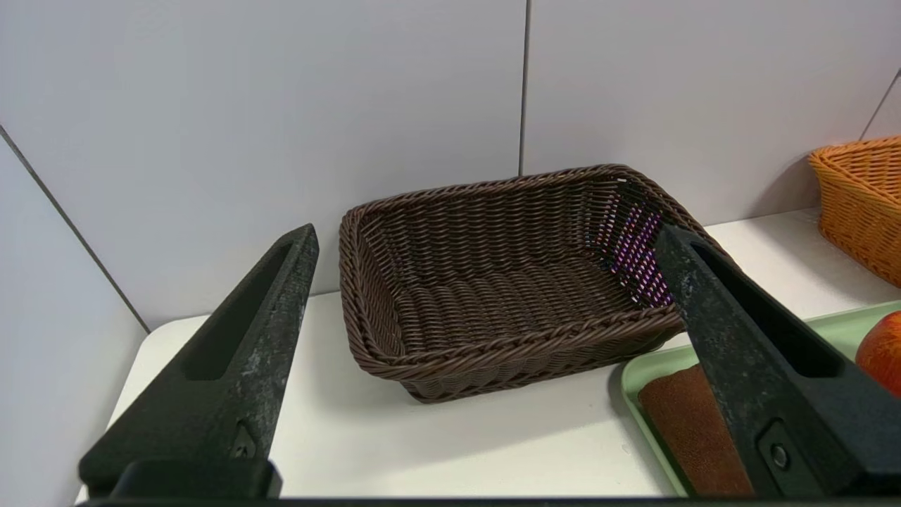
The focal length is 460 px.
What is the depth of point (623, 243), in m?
0.465
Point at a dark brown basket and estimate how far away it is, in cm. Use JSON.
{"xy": [505, 294], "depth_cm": 46.2}
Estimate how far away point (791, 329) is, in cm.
8.2
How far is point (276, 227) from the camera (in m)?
0.436
